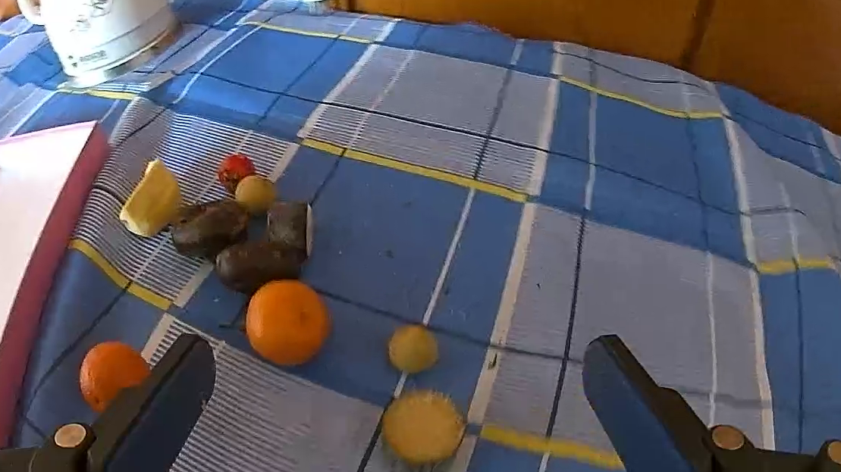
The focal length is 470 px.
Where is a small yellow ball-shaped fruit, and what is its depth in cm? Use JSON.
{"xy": [413, 347], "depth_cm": 21.1}
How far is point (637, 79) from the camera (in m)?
0.393
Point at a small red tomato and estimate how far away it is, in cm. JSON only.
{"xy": [232, 169], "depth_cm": 29.2}
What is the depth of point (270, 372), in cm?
21.8
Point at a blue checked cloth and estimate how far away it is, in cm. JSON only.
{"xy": [527, 200], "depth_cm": 29.5}
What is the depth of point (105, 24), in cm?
37.9
